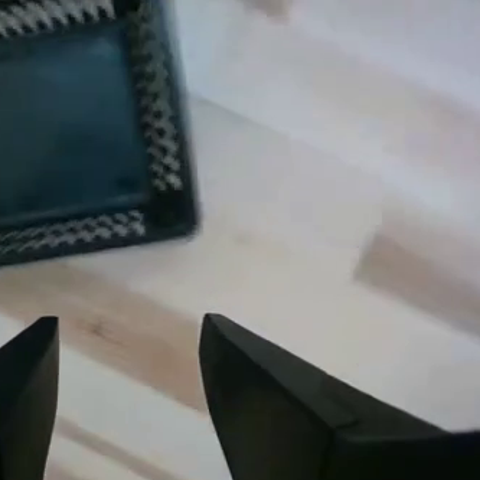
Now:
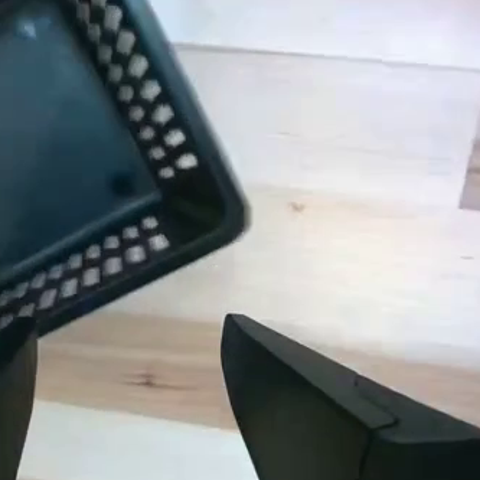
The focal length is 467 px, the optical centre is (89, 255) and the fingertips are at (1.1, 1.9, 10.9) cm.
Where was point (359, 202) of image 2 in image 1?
[280, 248]
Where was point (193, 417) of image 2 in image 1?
[119, 366]
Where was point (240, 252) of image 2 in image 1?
[184, 254]
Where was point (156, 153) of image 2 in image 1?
[155, 168]
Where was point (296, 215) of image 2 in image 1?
[232, 242]
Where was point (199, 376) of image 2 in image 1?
[134, 339]
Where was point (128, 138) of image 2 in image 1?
[140, 150]
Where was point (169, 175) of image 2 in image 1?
[159, 185]
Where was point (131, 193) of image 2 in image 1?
[128, 189]
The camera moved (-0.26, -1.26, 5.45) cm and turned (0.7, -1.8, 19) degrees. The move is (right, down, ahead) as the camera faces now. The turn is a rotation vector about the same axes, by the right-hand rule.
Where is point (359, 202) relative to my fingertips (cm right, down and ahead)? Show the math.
Match in image 1: (280, 248)
Lens distortion: small
Without the rotation = (280, 248) rotated by (-0.7, 1.8, -19) degrees = (285, 189)
Disparity in x = 285 - 359 = -74 px
Pixels from centre = 285 - 89 = 196 px
Depth = (focal length * move right - pixels from centre * move ahead) / disparity = (467 * (-0.26) - 196 * 5.45) / (-74) = (-121.42 - 1068.2) / (-74) = -1189.62 / (-74) = 16.1 cm
Right of the camera = (x - centre x) * depth / focal length = (359 - 89) * 16.1 / 467 = 9.3 cm
Down from the camera = (y - centre y) * depth / focal length = (202 - 255) * 16.1 / 467 = -1.8 cm
From the fingertips = (right, down, depth) - fingertips = (9.3, -1.8, 16.1) - (1.1, 1.9, 10.9) = (8.2, -3.7, 5.2) cm
Would closing now pinch that exact spot? no
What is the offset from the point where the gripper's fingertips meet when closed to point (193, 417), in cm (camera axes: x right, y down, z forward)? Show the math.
Match in image 1: (119, 366)
Lens distortion: small
Without the rotation = (119, 366) rotated by (-0.7, 1.8, -19) degrees = (169, 354)
Disparity in y = 354 - 417 = -63 px
Pixels from centre = 354 - 255 = 99 px
Depth = (focal length * move down - pixels from centre * move ahead) / disparity = (467 * (-1.26) - 99 * 5.45) / (-63) = (-588.42 - 539.55) / (-63) = -1127.97 / (-63) = 17.9 cm
Right of the camera = (x - centre x) * depth / focal length = (193 - 89) * 17.9 / 467 = 4.0 cm
Down from the camera = (y - centre y) * depth / focal length = (417 - 255) * 17.9 / 467 = 6.2 cm
From the fingertips = (right, down, depth) - fingertips = (4.0, 6.2, 17.9) - (1.1, 1.9, 10.9) = (2.9, 4.3, 7.0) cm
Would closing now pinch that exact spot? no
